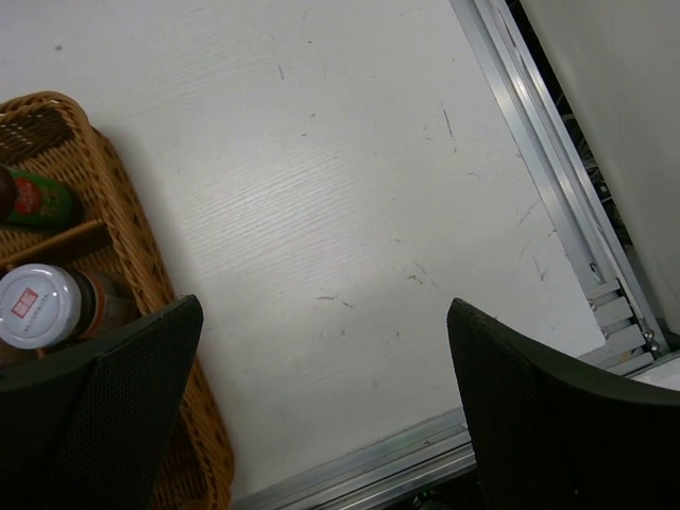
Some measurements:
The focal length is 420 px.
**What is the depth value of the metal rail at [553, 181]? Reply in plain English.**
The estimated depth of the metal rail at [553, 181] from the camera is 41.0 cm.

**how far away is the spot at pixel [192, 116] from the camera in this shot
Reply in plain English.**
The distance between the camera and the spot at pixel [192, 116] comes out to 40.8 cm.

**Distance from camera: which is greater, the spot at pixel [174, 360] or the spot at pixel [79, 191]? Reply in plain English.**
Given the spot at pixel [174, 360] and the spot at pixel [79, 191], the farther one from the lens is the spot at pixel [79, 191].

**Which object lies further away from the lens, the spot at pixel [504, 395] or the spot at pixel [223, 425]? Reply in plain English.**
For the spot at pixel [504, 395] versus the spot at pixel [223, 425], the deeper object is the spot at pixel [223, 425].

